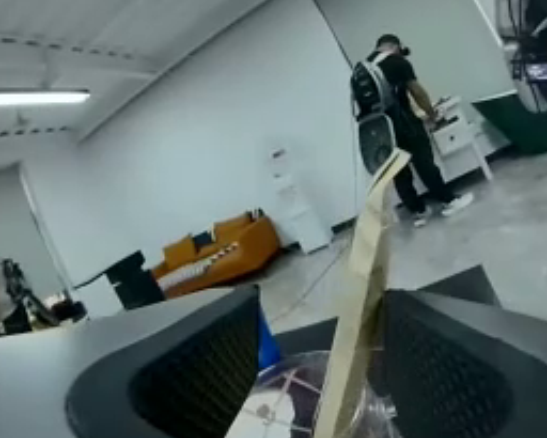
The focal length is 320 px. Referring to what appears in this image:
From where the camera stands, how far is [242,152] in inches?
146.99

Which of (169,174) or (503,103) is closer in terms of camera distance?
(503,103)

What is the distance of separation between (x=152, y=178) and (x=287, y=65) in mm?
2368

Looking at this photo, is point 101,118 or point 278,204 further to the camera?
point 101,118

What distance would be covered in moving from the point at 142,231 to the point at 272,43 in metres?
3.182

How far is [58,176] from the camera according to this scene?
423.3cm

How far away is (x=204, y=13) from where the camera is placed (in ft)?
10.034

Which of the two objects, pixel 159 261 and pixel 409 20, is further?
pixel 159 261

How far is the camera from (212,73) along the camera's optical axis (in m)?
3.537

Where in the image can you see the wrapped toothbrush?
[357, 300]

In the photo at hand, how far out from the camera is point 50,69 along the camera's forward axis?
2477mm

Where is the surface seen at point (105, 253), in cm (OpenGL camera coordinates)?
(-239.1, -56.2, -457.0)

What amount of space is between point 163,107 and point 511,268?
3.988 m

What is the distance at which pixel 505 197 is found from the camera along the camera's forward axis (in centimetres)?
198.3

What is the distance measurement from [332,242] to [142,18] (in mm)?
2991

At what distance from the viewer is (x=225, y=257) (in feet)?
11.724

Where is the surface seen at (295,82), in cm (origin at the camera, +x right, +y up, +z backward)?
(22.4, 146.5, -325.9)

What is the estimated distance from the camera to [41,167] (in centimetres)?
403.2
